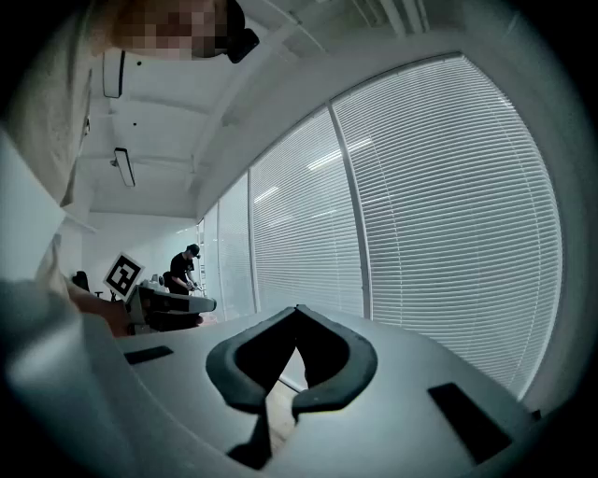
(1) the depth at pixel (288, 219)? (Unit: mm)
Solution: around 1136 millimetres
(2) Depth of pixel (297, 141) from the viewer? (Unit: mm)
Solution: around 1104 millimetres
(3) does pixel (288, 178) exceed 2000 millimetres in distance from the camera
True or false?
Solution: false
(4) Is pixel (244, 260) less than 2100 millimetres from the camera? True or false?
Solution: true
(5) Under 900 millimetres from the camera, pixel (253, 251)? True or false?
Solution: false
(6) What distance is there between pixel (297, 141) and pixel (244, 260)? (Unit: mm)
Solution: around 1394 millimetres
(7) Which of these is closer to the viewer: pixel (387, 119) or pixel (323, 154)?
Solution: pixel (387, 119)
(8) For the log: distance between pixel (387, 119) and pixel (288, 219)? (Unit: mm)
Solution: around 990 millimetres
